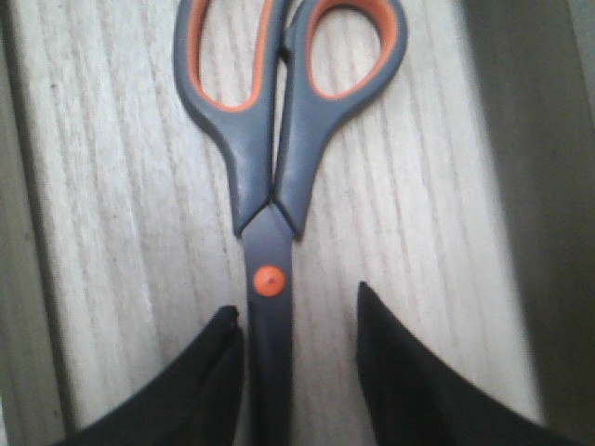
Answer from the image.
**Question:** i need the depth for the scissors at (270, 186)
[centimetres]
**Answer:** 15.3 cm

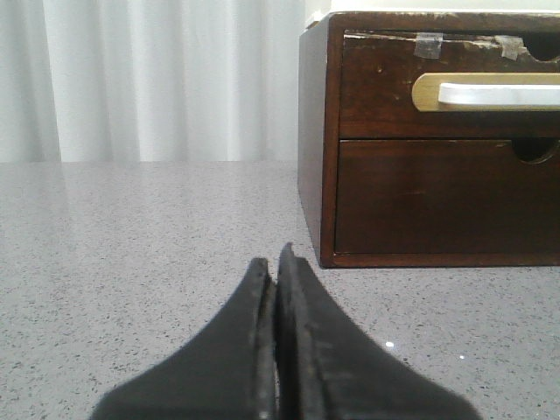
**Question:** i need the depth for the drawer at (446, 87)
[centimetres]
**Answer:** 31.8 cm

